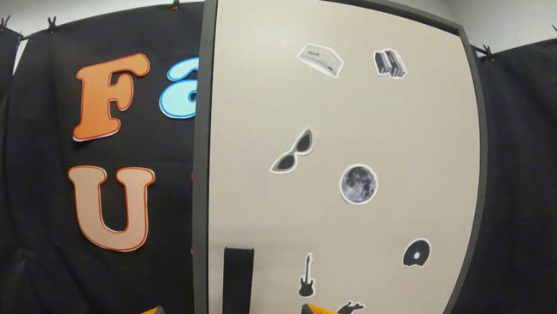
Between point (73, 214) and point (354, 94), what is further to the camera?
point (73, 214)

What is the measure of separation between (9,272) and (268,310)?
0.91 m

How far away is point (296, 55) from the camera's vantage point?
29.0cm

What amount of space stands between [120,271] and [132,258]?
0.227 ft

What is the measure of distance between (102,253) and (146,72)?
659 millimetres

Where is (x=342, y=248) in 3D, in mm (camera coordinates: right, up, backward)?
(72, -111, -285)

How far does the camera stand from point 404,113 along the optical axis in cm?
29.8

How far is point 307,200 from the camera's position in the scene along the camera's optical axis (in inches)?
11.14

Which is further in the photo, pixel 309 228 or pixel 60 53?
pixel 60 53

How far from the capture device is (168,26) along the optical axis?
81.0 centimetres

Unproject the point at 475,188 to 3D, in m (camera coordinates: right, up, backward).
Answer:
(0.266, -0.035, -0.305)

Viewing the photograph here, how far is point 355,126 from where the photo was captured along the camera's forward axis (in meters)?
0.29

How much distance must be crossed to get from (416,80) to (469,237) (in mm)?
240

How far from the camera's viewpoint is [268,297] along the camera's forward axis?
0.28 m

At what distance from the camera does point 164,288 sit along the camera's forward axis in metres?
0.68

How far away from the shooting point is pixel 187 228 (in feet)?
2.34

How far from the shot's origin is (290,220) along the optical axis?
28.1 centimetres

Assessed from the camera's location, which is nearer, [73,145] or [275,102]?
[275,102]

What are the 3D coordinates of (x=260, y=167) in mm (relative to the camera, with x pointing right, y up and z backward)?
(-17, -12, -280)

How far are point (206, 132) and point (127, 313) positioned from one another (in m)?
0.80

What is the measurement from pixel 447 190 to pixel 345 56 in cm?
21.4
